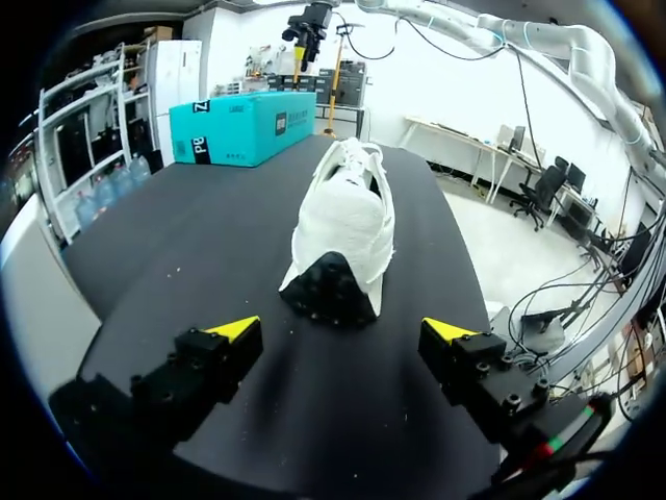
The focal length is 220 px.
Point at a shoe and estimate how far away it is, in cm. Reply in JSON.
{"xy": [343, 233], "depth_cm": 13.1}
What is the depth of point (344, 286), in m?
0.145
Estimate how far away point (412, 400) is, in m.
0.129
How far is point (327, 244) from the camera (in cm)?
13.5
